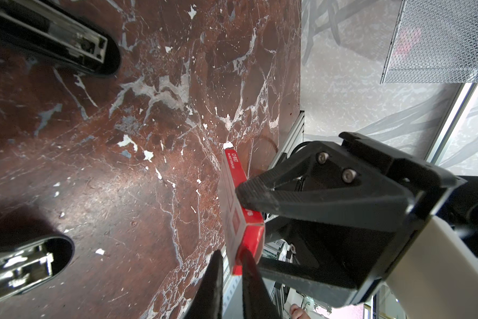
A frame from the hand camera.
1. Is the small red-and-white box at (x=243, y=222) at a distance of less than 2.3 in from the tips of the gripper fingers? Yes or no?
Yes
